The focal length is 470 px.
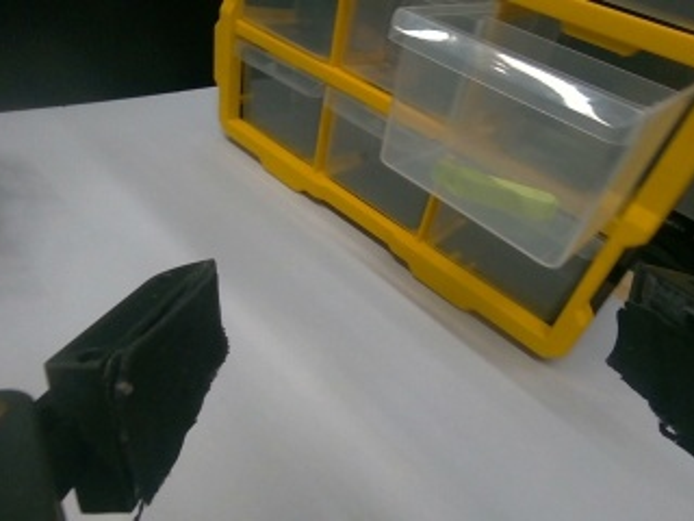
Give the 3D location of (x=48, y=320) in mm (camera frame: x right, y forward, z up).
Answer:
(-178, 289, -36)

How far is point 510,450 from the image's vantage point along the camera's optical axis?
270mm

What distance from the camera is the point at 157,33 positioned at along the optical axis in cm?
53.5

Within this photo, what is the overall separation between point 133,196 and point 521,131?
318mm

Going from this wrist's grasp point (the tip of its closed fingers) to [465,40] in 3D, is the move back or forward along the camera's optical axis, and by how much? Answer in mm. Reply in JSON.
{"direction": "forward", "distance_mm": 86}

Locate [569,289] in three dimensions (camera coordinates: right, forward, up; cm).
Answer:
(14.4, 29.7, -1.9)

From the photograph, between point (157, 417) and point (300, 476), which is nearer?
point (157, 417)

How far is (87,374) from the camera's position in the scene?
0.062 metres

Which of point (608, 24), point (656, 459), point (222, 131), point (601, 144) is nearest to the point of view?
point (601, 144)

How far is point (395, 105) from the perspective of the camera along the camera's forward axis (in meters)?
0.241

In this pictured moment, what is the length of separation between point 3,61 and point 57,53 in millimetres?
47

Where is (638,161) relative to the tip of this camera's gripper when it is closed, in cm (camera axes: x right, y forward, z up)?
(11.5, 9.0, 5.2)

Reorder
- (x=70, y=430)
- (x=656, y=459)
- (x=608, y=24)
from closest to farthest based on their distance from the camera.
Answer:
(x=70, y=430) → (x=608, y=24) → (x=656, y=459)

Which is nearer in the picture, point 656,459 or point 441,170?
point 441,170

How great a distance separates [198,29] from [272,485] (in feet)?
1.721

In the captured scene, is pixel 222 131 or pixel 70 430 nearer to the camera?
pixel 70 430

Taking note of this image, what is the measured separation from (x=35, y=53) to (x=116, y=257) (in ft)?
0.908

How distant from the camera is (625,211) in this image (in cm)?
25.2

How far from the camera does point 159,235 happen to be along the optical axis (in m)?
0.363

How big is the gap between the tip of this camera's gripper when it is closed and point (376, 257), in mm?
277

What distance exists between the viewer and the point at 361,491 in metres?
0.239

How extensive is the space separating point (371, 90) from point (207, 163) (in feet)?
0.608

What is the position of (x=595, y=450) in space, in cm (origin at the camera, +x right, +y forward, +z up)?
(15.2, 27.8, -11.6)

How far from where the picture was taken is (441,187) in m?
0.239

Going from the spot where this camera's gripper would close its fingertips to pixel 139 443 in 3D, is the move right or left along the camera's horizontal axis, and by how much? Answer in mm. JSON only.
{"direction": "left", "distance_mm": 45}

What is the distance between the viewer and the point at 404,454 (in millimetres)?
258

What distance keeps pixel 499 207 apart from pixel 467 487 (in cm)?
15.0
